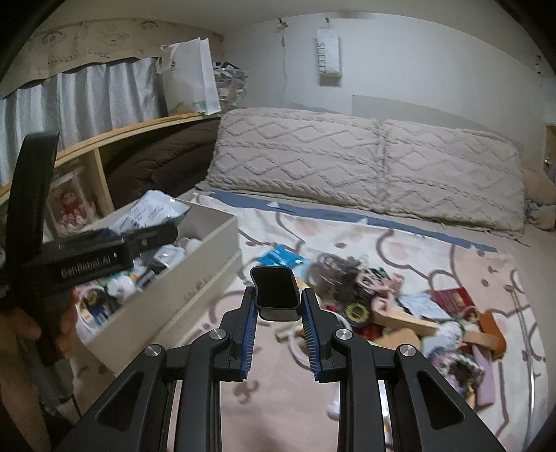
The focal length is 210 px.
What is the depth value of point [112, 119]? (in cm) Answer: The camera is separated from point [112, 119] by 63.3 cm.
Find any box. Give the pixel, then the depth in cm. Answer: [205, 264], 30.6 cm
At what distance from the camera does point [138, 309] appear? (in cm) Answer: Point [138, 309] has a depth from the camera of 19.9 cm.
